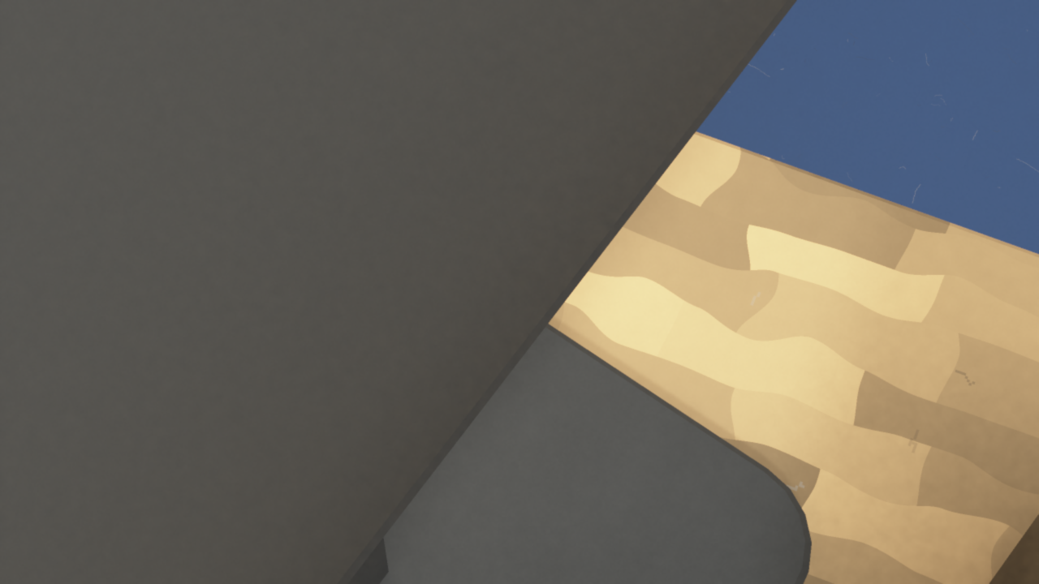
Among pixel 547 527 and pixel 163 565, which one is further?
pixel 547 527

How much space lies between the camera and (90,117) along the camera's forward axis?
0.268 meters

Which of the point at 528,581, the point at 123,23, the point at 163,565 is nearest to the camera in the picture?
the point at 123,23

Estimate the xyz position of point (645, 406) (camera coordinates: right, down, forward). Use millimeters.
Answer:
(34, 31, 617)

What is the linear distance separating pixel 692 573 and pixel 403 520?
77mm

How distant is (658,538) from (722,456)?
1.14 inches

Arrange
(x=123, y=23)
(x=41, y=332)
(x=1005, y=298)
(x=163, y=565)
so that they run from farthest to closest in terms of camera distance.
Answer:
(x=1005, y=298), (x=163, y=565), (x=41, y=332), (x=123, y=23)

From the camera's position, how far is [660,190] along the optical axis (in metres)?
0.654

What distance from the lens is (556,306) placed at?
544 millimetres

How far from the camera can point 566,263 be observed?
0.525 m

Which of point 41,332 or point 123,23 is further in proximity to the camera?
point 41,332

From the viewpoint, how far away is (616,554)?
601 millimetres

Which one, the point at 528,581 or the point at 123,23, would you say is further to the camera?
the point at 528,581

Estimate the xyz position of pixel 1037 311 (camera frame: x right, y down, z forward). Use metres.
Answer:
(0.145, 0.005, 0.640)

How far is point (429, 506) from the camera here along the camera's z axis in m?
0.605

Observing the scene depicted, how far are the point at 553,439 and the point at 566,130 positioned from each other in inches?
6.74

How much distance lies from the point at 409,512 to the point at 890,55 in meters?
0.859

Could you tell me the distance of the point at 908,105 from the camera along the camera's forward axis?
4.547 ft

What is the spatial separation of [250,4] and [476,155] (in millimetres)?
128

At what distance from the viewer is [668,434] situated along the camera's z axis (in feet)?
2.015

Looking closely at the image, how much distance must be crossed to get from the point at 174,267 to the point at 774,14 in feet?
0.920

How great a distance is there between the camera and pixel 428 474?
1.733 ft

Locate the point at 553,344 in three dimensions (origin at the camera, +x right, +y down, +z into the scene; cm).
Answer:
(0.9, 1.4, 62.4)
